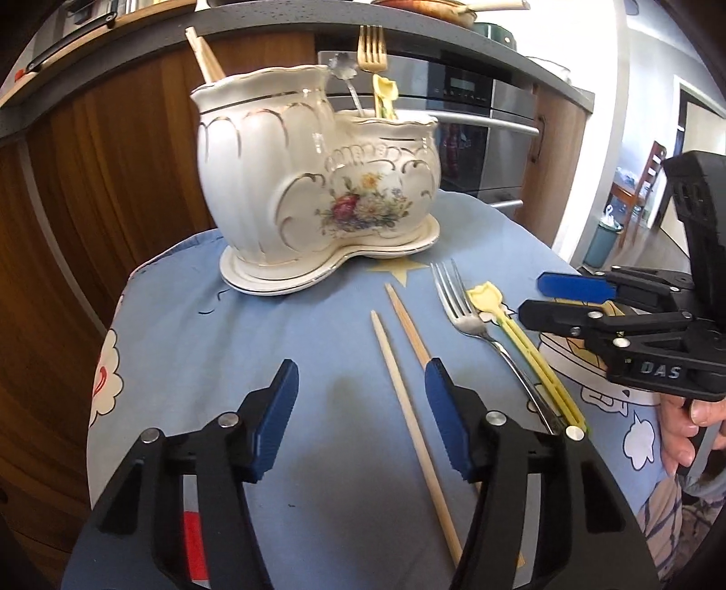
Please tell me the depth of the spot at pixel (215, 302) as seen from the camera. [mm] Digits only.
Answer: 185
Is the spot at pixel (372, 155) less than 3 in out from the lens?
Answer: no
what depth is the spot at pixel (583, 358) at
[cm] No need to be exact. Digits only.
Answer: 15
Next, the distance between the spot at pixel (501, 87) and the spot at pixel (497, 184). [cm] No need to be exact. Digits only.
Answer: 26
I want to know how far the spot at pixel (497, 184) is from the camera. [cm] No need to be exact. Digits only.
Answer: 62
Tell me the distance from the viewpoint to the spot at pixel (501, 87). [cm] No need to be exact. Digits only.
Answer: 43
